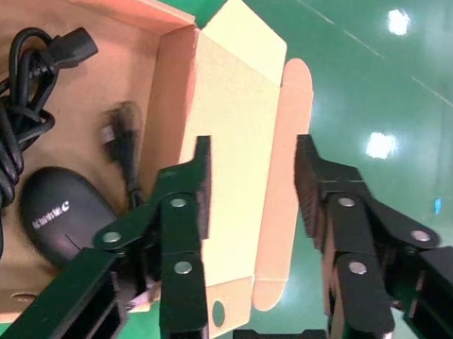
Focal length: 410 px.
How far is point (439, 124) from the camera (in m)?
2.199
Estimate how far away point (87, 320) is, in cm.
8.9
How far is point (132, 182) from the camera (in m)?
0.366
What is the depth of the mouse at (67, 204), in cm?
30.1
